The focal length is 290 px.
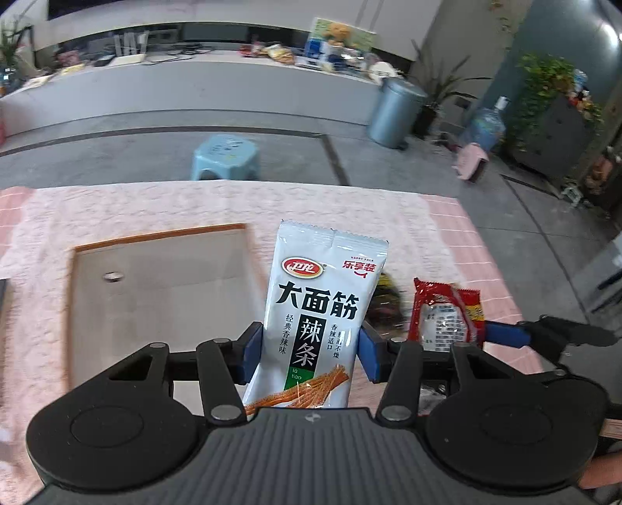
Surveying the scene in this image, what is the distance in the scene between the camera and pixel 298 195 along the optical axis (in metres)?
0.551

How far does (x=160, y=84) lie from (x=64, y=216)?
125.1 centimetres

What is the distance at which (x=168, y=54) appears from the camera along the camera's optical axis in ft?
3.840

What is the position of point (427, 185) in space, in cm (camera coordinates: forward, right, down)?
(150.7, 64.8, -42.0)

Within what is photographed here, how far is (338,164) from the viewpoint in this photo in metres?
1.387

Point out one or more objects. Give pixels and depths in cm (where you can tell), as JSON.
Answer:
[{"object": "white spicy-strip packet", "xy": [317, 315], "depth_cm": 14.0}, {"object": "pink lace tablecloth", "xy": [331, 202]}, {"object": "orange-rimmed box", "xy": [156, 295], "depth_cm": 35.8}]

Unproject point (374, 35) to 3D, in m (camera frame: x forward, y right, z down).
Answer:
(1.419, 0.402, -1.437)

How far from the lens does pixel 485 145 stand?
6.568 feet

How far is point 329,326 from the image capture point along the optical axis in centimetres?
13.9

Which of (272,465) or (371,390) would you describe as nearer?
(272,465)

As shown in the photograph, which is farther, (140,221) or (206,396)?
(140,221)

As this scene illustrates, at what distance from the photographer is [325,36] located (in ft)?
4.452

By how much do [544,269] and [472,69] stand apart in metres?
1.584

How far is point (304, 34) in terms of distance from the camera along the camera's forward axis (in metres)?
1.389

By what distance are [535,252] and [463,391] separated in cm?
202.0

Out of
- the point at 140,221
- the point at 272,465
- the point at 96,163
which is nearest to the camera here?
the point at 272,465

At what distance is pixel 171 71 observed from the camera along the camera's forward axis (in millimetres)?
1164

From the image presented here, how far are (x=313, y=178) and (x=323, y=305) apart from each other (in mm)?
1197
